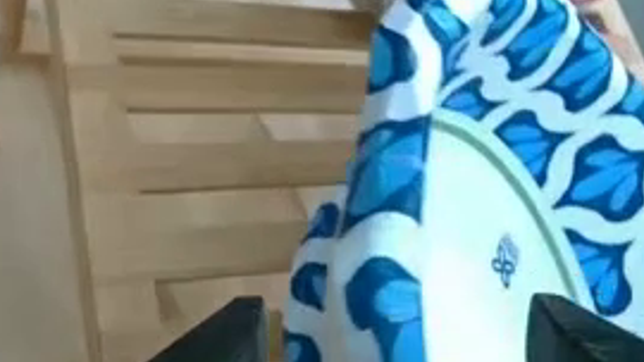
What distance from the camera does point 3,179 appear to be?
1.271 ft

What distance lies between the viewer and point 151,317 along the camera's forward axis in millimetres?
211

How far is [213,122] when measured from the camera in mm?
251

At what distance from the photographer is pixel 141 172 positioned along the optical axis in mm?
230

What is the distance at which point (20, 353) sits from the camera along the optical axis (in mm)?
352

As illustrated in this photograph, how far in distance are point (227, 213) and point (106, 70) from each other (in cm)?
5.8

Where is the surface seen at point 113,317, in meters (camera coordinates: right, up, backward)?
(-0.055, -0.036, -0.207)

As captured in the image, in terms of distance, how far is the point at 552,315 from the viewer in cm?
9.8

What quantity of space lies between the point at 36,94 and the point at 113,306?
0.24m

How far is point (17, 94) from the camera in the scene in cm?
41.2

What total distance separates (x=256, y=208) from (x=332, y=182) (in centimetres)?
2.9

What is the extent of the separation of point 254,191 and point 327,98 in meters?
0.05

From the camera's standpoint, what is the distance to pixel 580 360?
0.09 meters

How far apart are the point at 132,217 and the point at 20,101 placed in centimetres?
22.0

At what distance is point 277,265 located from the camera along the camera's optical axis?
0.764 feet

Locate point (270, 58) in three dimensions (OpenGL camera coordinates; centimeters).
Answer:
(-1.7, 4.2, -26.9)

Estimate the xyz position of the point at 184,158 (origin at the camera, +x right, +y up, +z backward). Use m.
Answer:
(-0.041, 0.007, -0.237)
